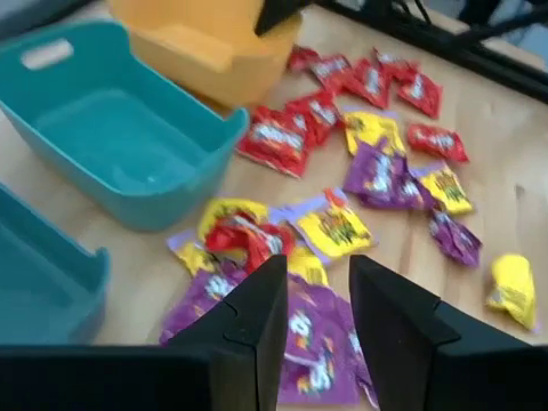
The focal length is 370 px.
Query: How far ahead, along the approach direction, is the light teal bin at (133, 138) from the gripper fingers?
Result: 28.8 cm
Query: What's the forward offset of the red packet at (435, 140) from the fingertips along the tool axis?
Result: 39.5 cm
Query: Say how far the tool tip is from the candy at (458, 241).
Result: 33.5 cm
Query: Give me the side offset to the light teal bin at (133, 138), measured from the fingertips.
Result: 17.4 cm to the left
